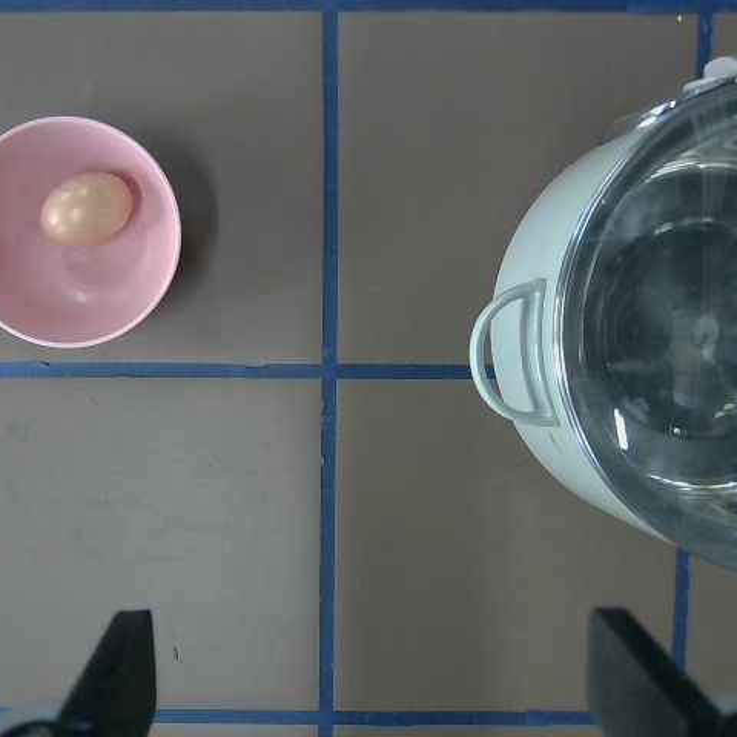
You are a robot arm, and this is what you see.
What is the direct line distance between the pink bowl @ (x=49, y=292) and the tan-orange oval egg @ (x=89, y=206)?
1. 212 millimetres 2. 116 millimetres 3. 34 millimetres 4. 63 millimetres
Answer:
4
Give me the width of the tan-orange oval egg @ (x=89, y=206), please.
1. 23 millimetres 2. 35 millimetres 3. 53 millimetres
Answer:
3
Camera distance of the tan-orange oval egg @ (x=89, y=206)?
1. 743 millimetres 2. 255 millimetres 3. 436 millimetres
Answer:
3
